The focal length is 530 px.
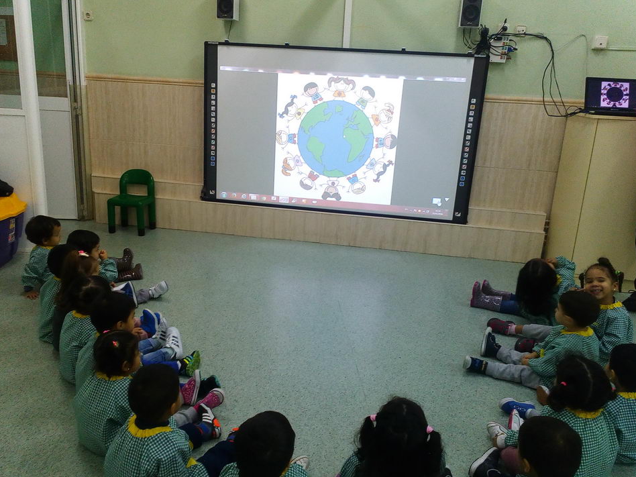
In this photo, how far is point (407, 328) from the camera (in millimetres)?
3275

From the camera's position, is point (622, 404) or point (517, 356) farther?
point (517, 356)

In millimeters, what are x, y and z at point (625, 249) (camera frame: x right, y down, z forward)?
(2346, 82, 4084)

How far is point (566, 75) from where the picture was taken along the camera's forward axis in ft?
14.5

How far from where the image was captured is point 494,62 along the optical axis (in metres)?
4.44

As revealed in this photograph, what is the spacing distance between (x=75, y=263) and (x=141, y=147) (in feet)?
9.08

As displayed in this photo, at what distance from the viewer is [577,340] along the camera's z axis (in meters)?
2.46

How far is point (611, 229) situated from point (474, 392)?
7.31 ft

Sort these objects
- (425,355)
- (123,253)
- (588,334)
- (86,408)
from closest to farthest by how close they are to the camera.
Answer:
(86,408) < (588,334) < (425,355) < (123,253)

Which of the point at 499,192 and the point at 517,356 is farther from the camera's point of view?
the point at 499,192

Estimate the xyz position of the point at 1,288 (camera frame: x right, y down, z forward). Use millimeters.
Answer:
(-2091, 328, 3471)

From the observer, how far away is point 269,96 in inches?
186

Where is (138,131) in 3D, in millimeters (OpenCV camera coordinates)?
(-1703, -1012, 5012)

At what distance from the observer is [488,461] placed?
2020 millimetres

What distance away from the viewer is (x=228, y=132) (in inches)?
190

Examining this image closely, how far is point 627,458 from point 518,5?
3.57 metres

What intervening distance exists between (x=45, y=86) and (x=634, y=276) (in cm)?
526

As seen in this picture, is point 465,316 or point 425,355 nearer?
point 425,355

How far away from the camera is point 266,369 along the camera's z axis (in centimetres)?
268

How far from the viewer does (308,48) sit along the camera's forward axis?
4.55m

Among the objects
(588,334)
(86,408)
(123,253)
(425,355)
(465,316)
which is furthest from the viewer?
(123,253)

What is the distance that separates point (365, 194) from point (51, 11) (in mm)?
3229

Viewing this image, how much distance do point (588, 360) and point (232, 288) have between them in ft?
7.96
